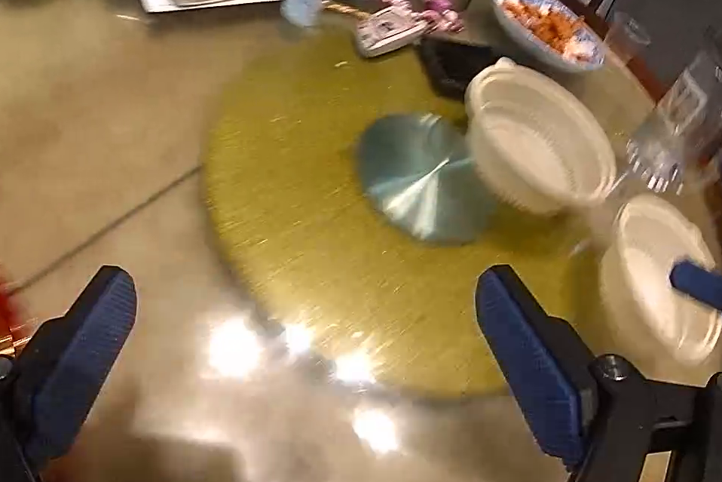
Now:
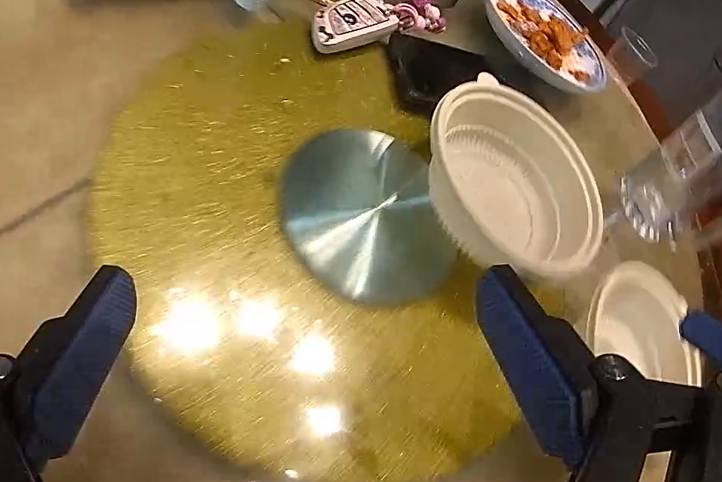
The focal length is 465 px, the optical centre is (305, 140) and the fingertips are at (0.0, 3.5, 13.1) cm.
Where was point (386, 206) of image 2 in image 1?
[441, 168]
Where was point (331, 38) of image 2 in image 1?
[375, 43]
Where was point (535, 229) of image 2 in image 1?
[560, 175]
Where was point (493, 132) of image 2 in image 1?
[515, 107]
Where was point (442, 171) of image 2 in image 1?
[480, 136]
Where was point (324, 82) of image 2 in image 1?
[374, 79]
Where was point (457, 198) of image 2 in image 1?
[496, 154]
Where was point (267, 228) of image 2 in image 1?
[349, 194]
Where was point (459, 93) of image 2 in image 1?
[484, 75]
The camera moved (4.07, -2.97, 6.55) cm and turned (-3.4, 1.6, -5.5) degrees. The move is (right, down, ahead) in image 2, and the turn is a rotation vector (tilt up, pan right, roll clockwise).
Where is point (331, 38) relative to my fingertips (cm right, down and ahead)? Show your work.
Same point in image 1: (375, 43)
Lens distortion: small
With the camera's turn undone = (375, 43) rotated by (3.4, -1.6, 5.5) degrees = (373, 21)
Shift in x = 373 - 331 = 42 px
Pixels from centre = 373 - 305 = 68 px
Depth = (focal length * move right - pixels from centre * move ahead) / shift = (465 * 4.07 - 68 * 6.55) / 42 = (1892.55 - 445.4) / 42 = 1447.15 / 42 = 34.5 cm
Right of the camera: about 1.9 cm
Down from the camera: about -7.7 cm
Offset = (right, down, depth) - fingertips = (1.9, -7.7, 34.5) - (0.0, 3.5, 13.1) = (1.9, -11.2, 21.4) cm
Between the fingers? no
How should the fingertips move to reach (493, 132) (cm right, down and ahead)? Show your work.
Same point in image 1: (515, 107)
Lens distortion: large, but it mostly cancels out here
With the camera's turn undone = (515, 107) rotated by (3.4, -1.6, 5.5) degrees = (504, 99)
Shift in y = 99 - 132 = -33 px
Pixels from centre = 99 - 140 = -41 px
Depth = (focal length * move down - pixels from centre * move ahead) / shift = (465 * (-2.97) - (-41) * 6.55) / (-33) = (-1381.05 - (-268.55)) / (-33) = -1112.5 / (-33) = 33.7 cm
Right of the camera: about 14.4 cm
Down from the camera: about -0.6 cm
Offset = (right, down, depth) - fingertips = (14.4, -0.6, 33.7) - (0.0, 3.5, 13.1) = (14.4, -4.1, 20.6) cm
Between the fingers? no
